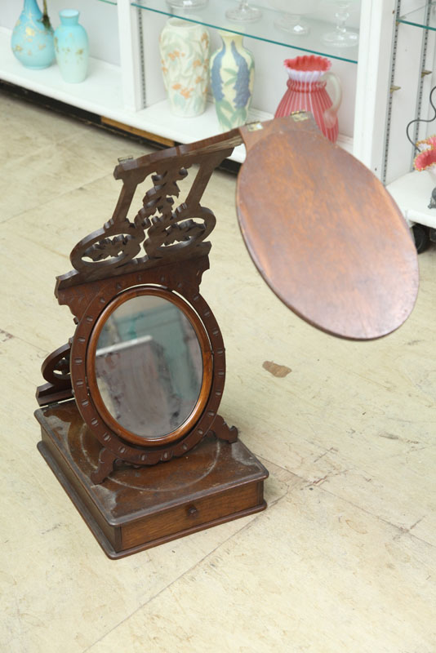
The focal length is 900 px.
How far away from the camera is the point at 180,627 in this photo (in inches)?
58.6

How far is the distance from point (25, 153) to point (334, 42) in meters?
1.20

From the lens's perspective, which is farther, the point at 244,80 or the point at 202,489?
the point at 244,80

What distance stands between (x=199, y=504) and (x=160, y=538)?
0.10m

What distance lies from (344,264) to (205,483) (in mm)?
628

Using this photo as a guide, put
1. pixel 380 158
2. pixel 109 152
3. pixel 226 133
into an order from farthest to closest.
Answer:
1. pixel 109 152
2. pixel 380 158
3. pixel 226 133

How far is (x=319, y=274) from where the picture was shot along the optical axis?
1129 mm

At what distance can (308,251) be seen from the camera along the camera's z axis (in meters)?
1.14

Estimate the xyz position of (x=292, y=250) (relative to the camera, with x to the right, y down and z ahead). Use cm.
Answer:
(9, -10, 113)

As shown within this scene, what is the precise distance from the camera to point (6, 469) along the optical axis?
1819mm

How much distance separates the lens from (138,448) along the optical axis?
64.1 inches

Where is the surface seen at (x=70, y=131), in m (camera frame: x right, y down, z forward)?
(-0.55, -0.72, 3.33)

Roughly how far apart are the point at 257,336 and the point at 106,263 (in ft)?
2.48

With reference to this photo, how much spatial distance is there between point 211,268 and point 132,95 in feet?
2.91

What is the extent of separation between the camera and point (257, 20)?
2748 mm

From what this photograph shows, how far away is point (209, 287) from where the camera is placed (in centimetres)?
241

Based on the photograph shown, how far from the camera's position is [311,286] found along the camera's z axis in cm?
111

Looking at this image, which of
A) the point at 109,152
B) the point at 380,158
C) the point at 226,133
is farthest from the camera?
the point at 109,152

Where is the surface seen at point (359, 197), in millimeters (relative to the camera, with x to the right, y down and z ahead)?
(194, -177, 1230)

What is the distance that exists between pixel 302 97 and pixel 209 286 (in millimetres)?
651

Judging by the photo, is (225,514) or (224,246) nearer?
(225,514)

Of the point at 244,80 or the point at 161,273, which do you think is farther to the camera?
the point at 244,80

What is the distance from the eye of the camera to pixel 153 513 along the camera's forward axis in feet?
5.16
